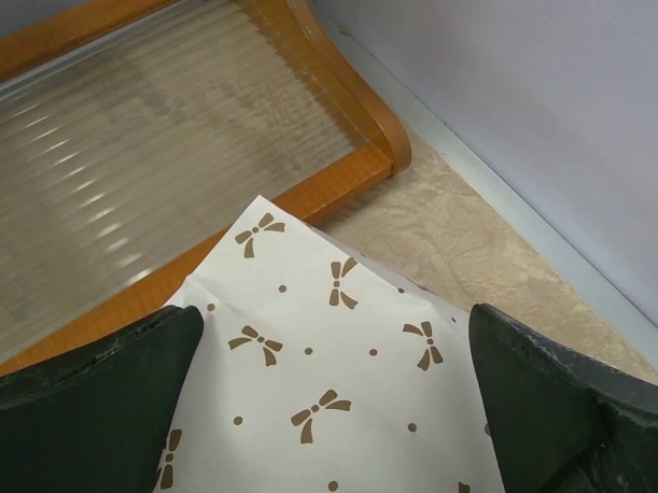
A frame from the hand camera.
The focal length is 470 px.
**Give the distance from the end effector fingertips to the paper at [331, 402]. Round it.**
about 3cm

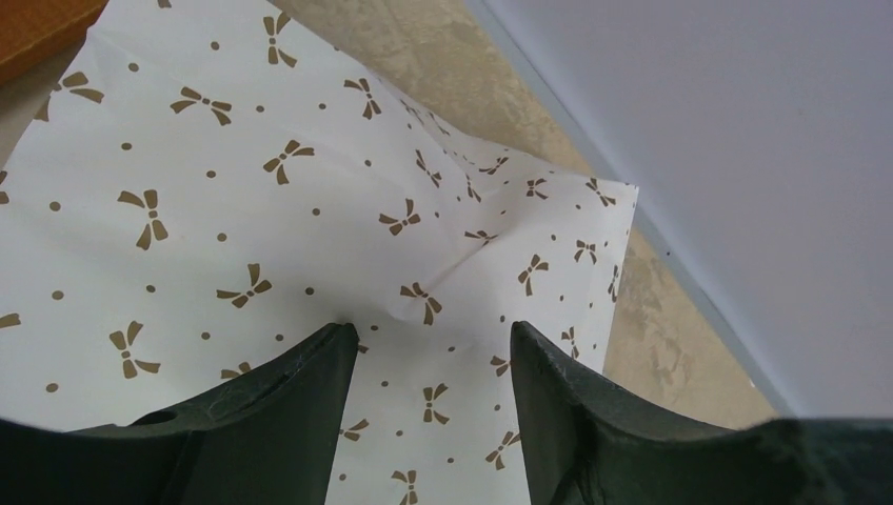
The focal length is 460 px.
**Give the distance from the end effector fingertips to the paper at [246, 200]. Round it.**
about 8cm

